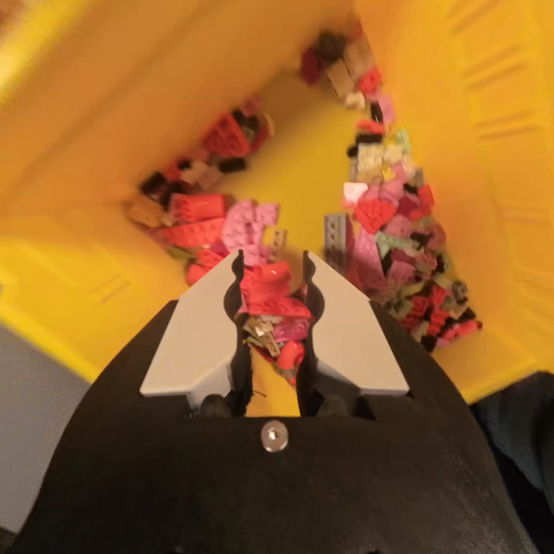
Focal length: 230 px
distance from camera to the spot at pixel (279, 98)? About 5.7 inches from the camera.
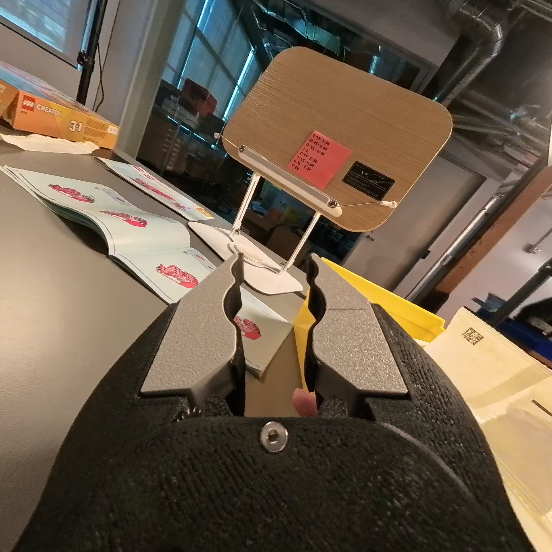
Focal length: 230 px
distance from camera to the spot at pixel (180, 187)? About 145.1 inches from the camera.
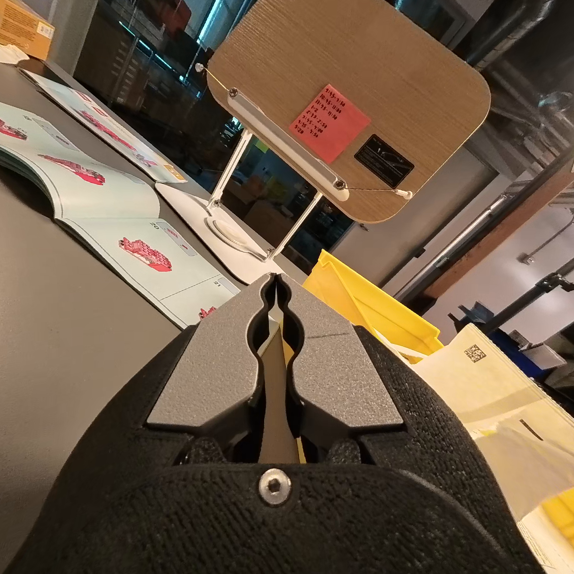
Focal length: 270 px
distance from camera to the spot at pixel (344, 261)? About 161.5 inches from the camera.
